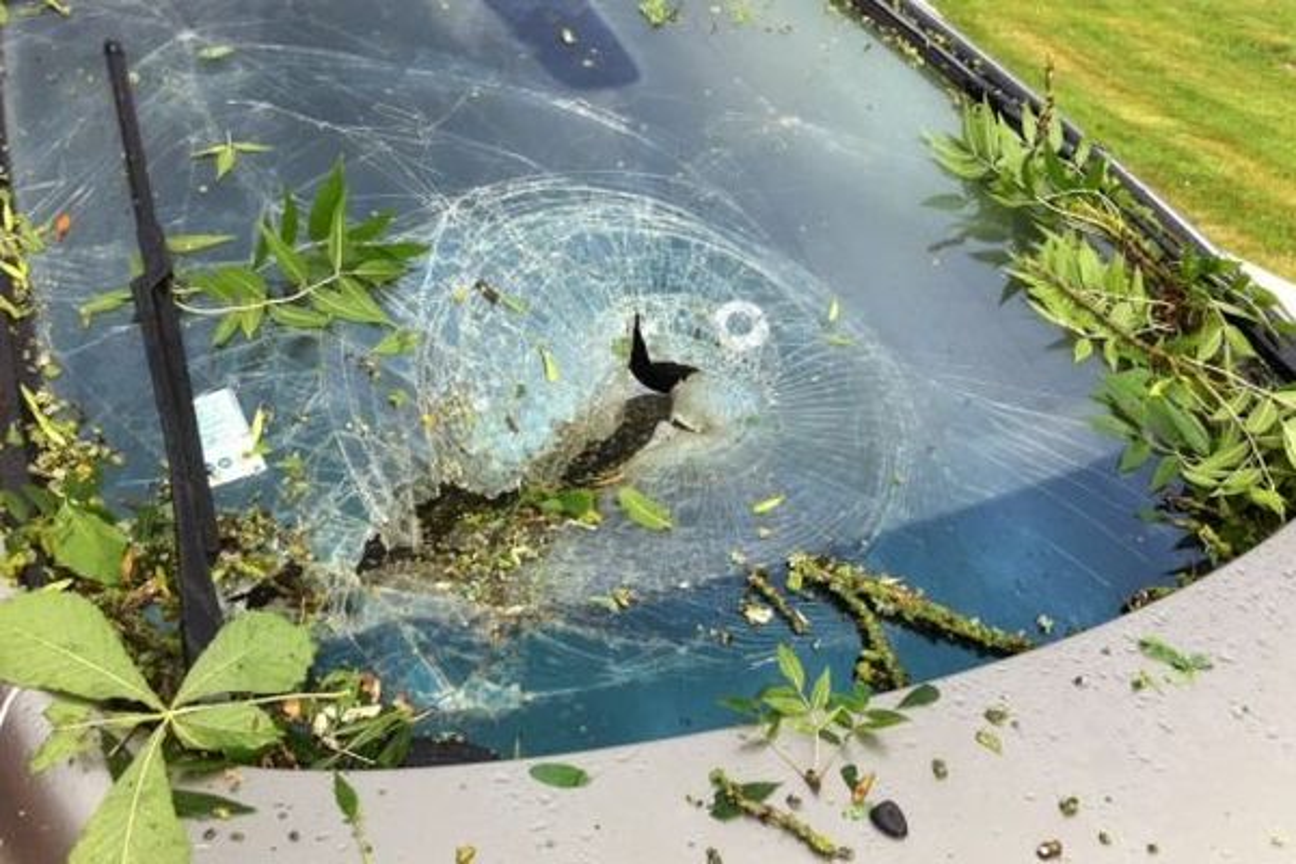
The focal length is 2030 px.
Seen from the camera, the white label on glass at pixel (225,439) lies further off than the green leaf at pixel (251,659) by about 1 ft.
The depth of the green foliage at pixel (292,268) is 6 ft.
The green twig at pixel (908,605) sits 5 ft from the camera.
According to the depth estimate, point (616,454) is 6 ft from the camera.
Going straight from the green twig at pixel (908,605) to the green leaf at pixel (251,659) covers 2 ft.
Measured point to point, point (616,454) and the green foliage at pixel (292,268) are 1 ft apart.
